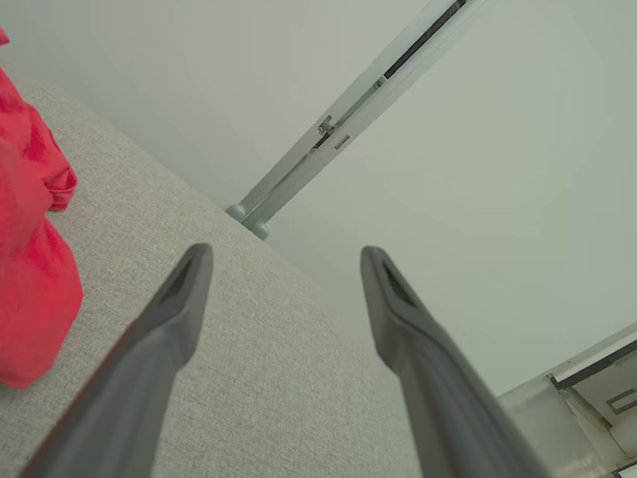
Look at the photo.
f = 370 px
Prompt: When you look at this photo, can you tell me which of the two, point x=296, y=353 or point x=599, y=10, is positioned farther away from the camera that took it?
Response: point x=599, y=10

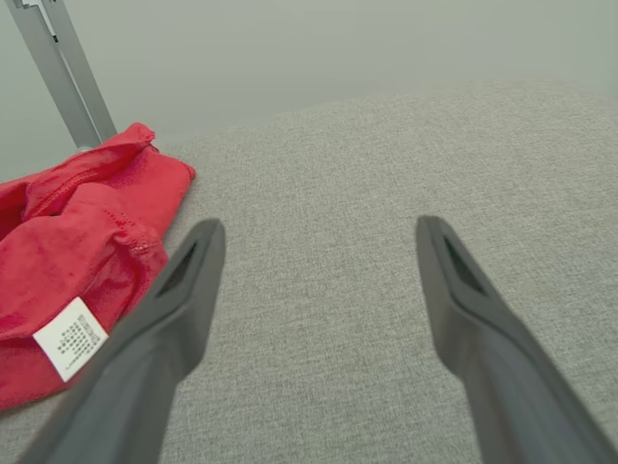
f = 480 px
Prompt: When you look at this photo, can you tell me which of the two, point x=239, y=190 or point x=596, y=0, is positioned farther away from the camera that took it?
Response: point x=596, y=0

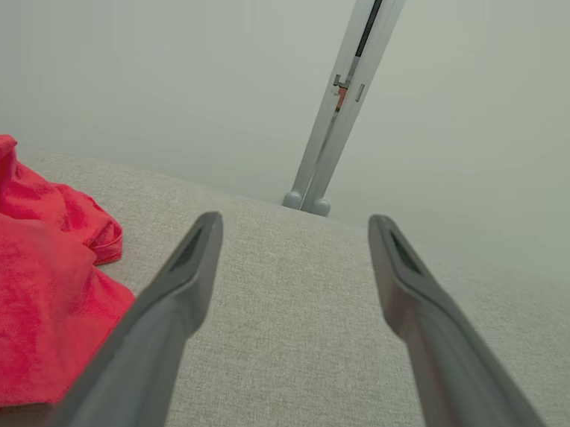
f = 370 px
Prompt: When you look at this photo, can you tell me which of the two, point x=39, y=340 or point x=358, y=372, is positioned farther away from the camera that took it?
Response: point x=358, y=372

